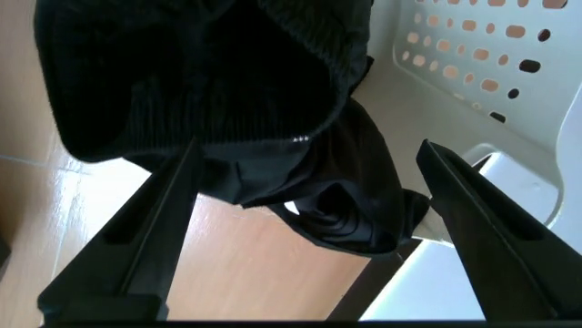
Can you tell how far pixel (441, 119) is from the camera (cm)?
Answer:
The camera is 44.7 centimeters from pixel (441, 119).
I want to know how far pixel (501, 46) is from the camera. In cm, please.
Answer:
It's about 40.3 centimeters away.
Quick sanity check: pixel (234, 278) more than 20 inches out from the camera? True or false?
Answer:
True.
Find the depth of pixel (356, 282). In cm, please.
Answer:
Roughly 97.0 centimeters from the viewpoint.
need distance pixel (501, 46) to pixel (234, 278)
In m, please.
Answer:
~0.766 meters
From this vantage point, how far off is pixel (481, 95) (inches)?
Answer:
Close to 16.5 inches.
